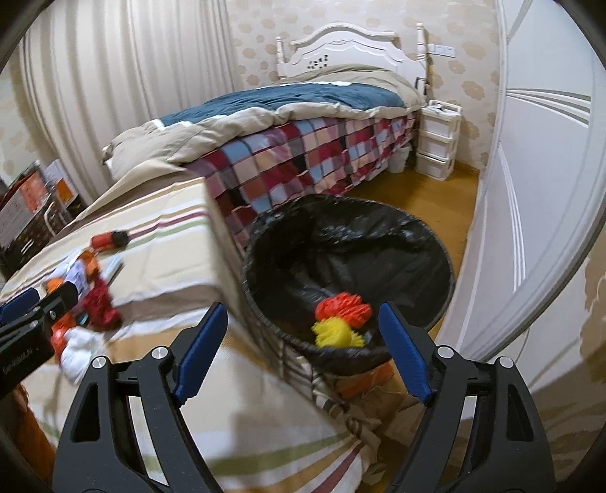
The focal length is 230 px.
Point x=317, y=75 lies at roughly 1637 millimeters from the camera.
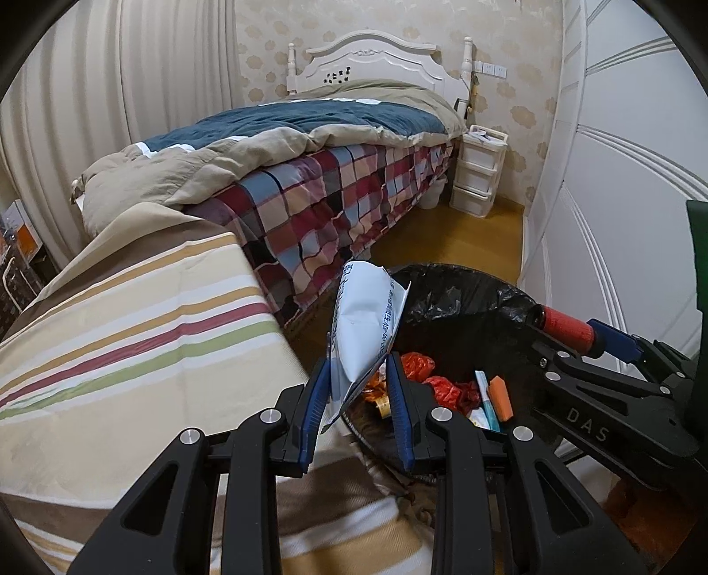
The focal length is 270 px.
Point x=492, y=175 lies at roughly 1387 millimeters from the camera.
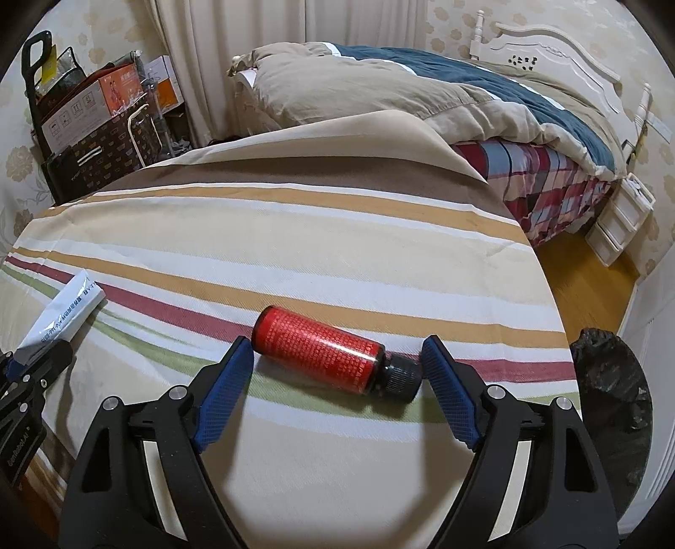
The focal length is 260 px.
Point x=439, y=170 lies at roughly 187 millimeters from the camera.
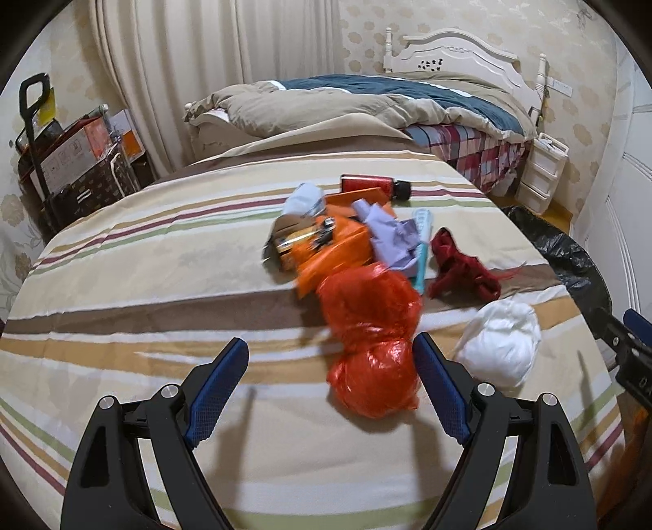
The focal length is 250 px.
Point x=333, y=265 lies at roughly 138 millimeters from the camera.
